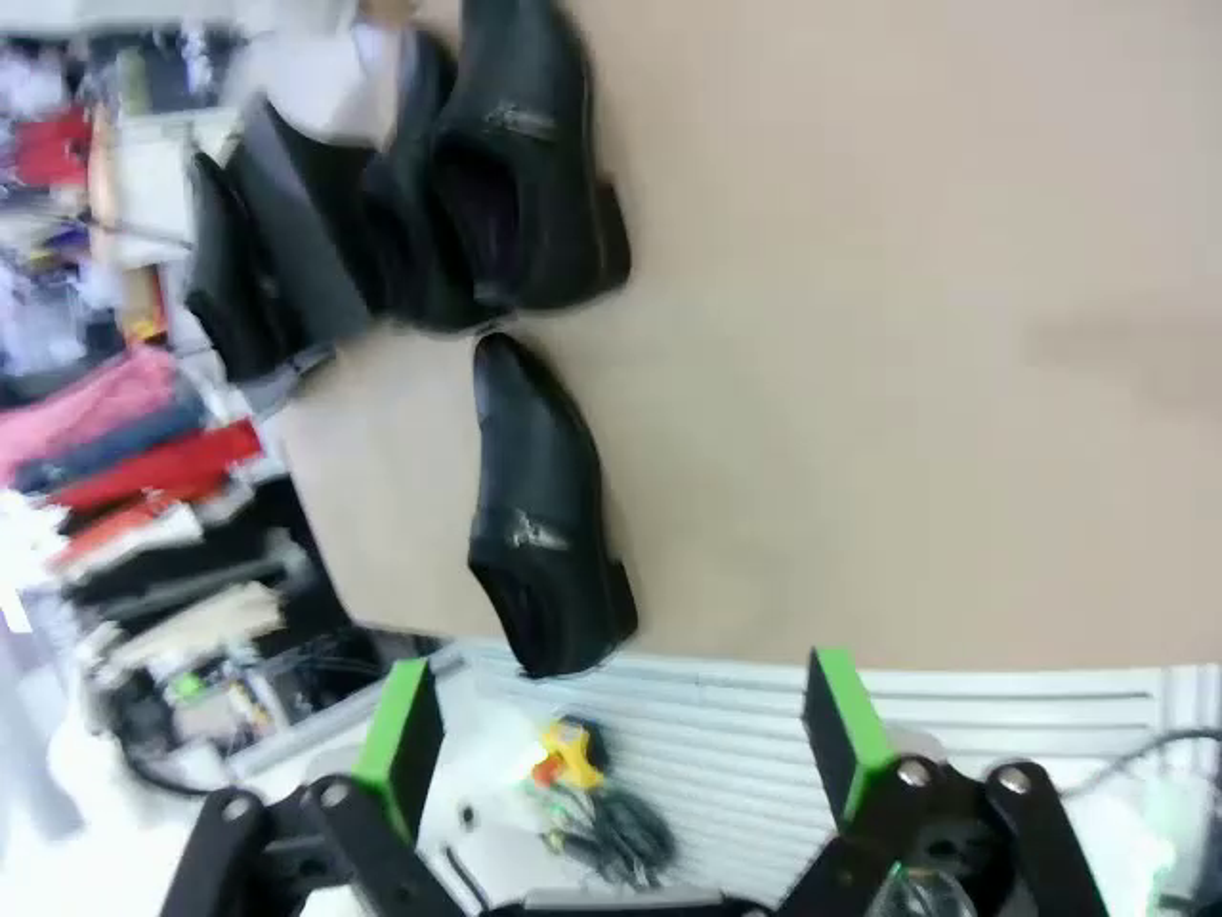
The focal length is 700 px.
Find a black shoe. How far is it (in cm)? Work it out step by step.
Position in the image: (541, 562)
Edges: (489, 335), (573, 670)
Span in the image = sqrt((573 - 489)**2 + (670 - 335)**2) = 345 px
Physical span ~ 26.9 cm
Depth = focal length * physical span / span in the image = 700 * 26.9 / 345 = 54.6 cm
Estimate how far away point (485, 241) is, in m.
0.420
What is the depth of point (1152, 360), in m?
0.249
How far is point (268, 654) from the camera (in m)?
2.662
